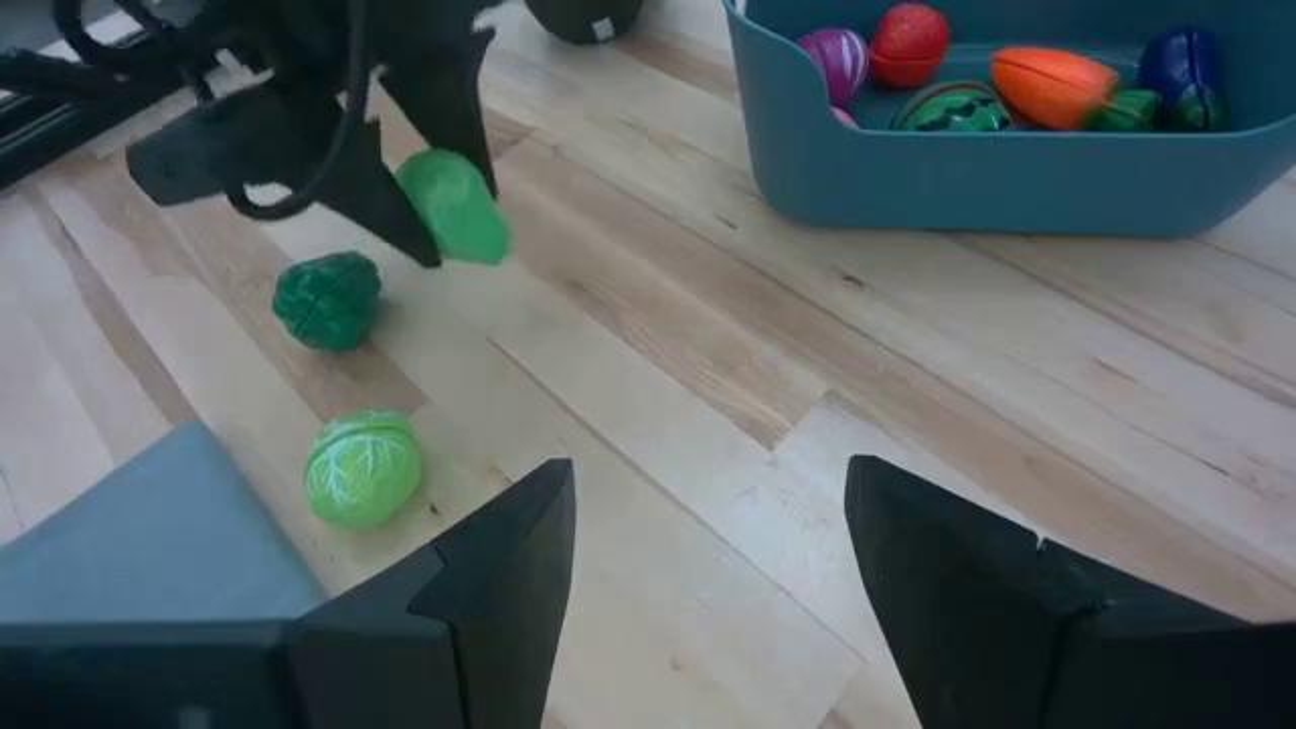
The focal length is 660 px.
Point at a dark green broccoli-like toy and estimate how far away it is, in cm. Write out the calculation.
Pixel: (327, 298)
Opposite edges: (315, 349), (334, 254)
Size in the image = sqrt((334 - 315)^2 + (349 - 254)^2) = 97 px
Actual size: about 5.0 cm
Distance = focal length * actual size / size in the image = 660 * 5.0 / 97 = 34.0 cm
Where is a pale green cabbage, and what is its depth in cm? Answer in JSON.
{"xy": [361, 468], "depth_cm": 27.0}
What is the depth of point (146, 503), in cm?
30.2
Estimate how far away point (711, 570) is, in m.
0.270
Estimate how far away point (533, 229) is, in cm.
38.8
